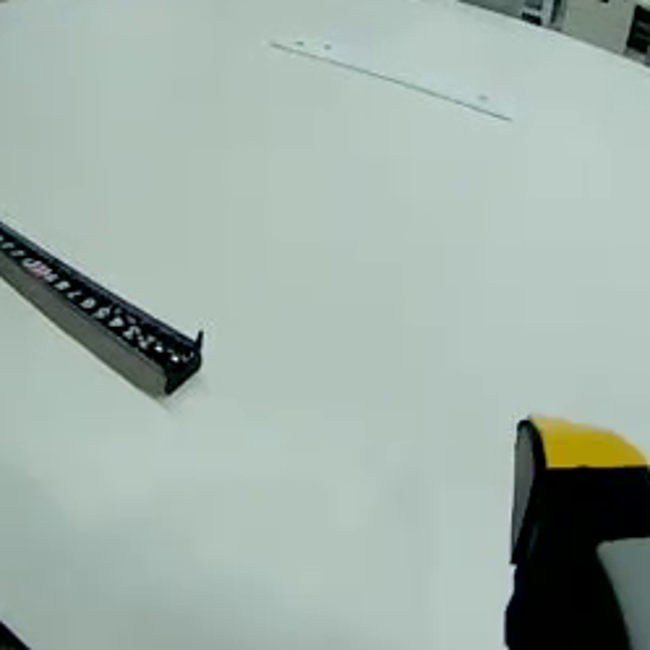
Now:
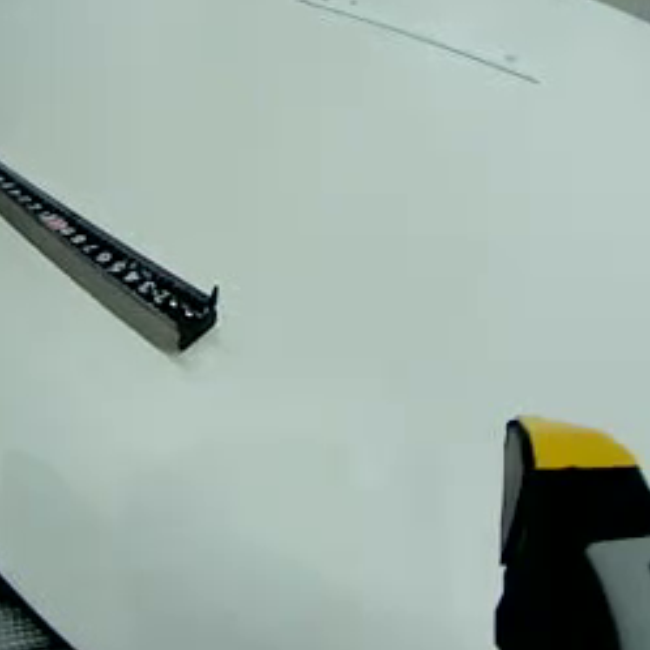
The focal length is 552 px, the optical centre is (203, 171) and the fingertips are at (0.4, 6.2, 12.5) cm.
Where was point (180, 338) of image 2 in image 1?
[166, 382]
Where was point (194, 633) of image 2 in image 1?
out of view
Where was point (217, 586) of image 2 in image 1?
[212, 620]
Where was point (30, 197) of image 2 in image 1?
[12, 243]
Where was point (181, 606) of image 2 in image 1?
[176, 641]
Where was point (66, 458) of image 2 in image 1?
[55, 499]
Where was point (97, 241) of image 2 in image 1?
[81, 287]
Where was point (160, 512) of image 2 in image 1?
[151, 551]
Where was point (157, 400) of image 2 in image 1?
[145, 442]
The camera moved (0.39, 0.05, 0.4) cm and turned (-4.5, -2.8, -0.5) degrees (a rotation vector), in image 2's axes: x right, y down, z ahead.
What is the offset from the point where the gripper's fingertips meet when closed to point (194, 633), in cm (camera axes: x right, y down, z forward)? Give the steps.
Match in image 1: out of view, so can't triangulate
Depth by eye ~ 13.4 cm
Right of the camera ~ -0.3 cm
Down from the camera ~ 15.1 cm
Offset = (right, down, depth) - fingertips = (-0.3, 15.1, 13.4) - (0.4, 6.2, 12.5) = (-0.7, 8.9, 0.9) cm
Between the fingers? no
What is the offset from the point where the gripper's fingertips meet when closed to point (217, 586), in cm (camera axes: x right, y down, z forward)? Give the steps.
Match in image 1: (212, 620)
Lens distortion: too large to triangulate
Depth by eye ~ 15.0 cm
Right of the camera ~ 0.5 cm
Down from the camera ~ 14.2 cm
Offset = (right, down, depth) - fingertips = (0.5, 14.2, 15.0) - (0.4, 6.2, 12.5) = (0.1, 8.0, 2.5) cm
Between the fingers? no
